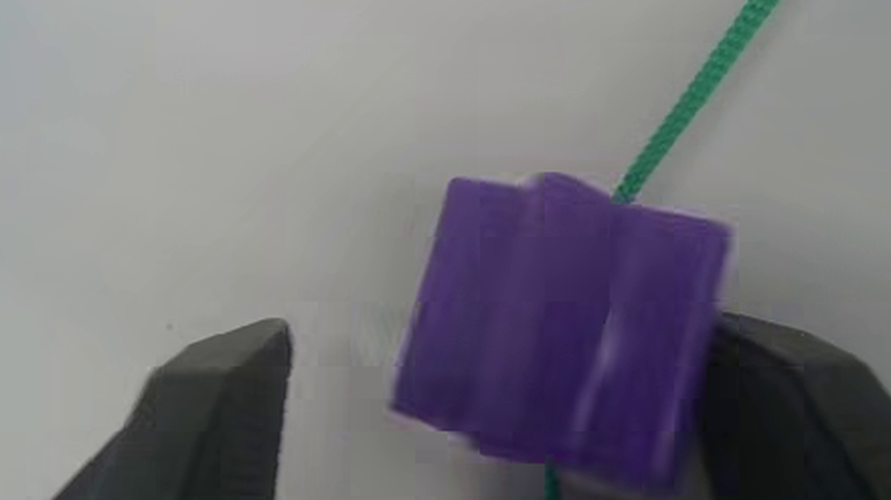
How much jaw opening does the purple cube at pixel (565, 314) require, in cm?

3.0

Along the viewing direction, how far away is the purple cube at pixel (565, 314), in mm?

82

